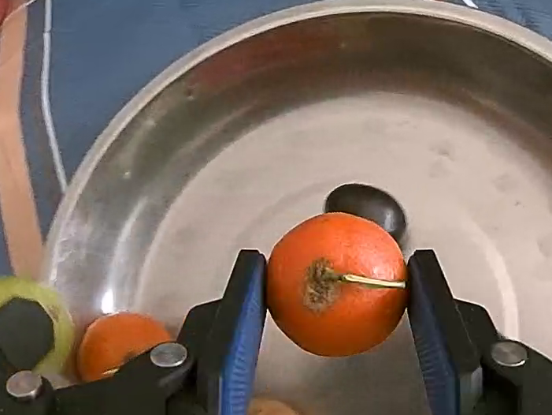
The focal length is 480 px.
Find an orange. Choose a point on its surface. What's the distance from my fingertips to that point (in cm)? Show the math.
Where the fingertips would meet: pixel (335, 273), depth ≈ 12.9 cm
Orange: pixel (327, 315), depth ≈ 10.5 cm
Ahead = object depth - fingertip depth = 10.5 - 12.9 = -2.4 cm
Right of the fingertips ≈ -0.2 cm
Down from the fingertips ≈ 0.3 cm
Straight-line distance = √(ahead² + right² + down²) = √((-2.4)² + (-0.2)² + 0.3²) = 2.4 cm
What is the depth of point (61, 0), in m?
0.269
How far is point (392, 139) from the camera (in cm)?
18.5
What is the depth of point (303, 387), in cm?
15.5
